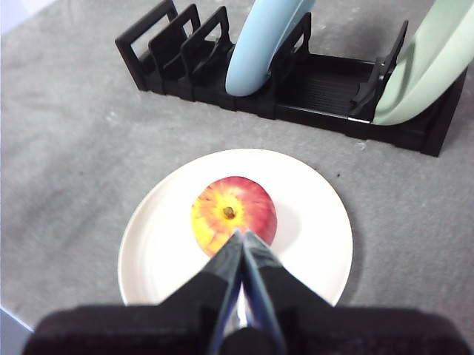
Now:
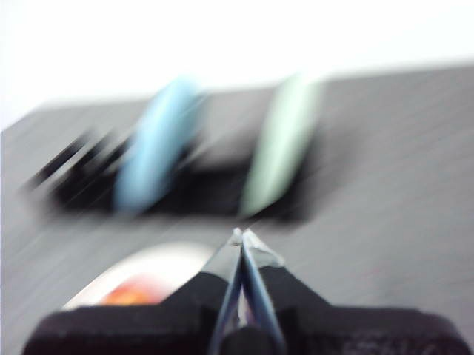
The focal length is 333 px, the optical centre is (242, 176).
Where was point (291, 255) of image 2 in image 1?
[411, 191]
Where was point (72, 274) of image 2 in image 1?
[154, 154]
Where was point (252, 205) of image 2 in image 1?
[378, 120]
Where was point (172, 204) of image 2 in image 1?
[270, 99]
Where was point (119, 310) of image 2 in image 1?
on the gripper
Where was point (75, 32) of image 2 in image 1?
out of view
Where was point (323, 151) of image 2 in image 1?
[473, 64]
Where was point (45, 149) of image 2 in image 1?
[129, 9]
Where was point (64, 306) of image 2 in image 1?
[146, 187]
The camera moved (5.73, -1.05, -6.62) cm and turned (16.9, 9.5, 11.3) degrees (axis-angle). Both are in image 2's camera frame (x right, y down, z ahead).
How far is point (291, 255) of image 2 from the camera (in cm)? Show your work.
Same point in image 1: (411, 191)
Lens distortion: small
Without the rotation = (411, 191) rotated by (-16.9, -9.5, -11.3) degrees = (361, 260)
Shift in x = 361 - 291 = 70 px
Pixels from centre = 361 - 242 = 119 px
Depth = (focal length * move right - pixels from centre * move ahead) / shift = (333 * 5.73 - 119 * (-6.62)) / 70 = (1908.09 - (-787.78)) / 70 = 2695.87 / 70 = 38.5 cm
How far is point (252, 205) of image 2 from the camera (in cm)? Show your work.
Same point in image 1: (378, 120)
Lens distortion: small
Without the rotation = (378, 120) rotated by (-16.9, -9.5, -11.3) degrees = (312, 200)
Shift in x = 312 - 252 = 60 px
Pixels from centre = 312 - 242 = 70 px
Depth = (focal length * move right - pixels from centre * move ahead) / shift = (333 * 5.73 - 70 * (-6.62)) / 60 = (1908.09 - (-463.4)) / 60 = 2371.49 / 60 = 39.5 cm
